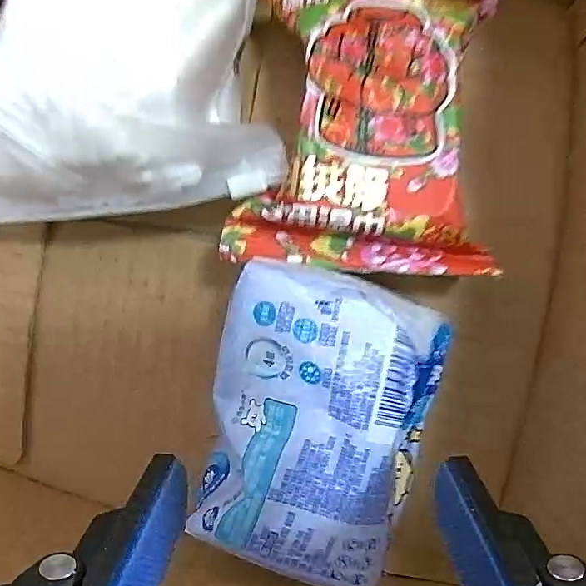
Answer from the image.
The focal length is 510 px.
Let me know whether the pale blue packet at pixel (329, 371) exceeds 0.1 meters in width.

no

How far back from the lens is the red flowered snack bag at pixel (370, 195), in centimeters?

16 centimeters

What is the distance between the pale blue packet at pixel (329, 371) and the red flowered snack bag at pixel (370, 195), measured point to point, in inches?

2 inches

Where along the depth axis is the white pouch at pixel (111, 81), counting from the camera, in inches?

6 inches

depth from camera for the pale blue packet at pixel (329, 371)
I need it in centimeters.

15 centimeters

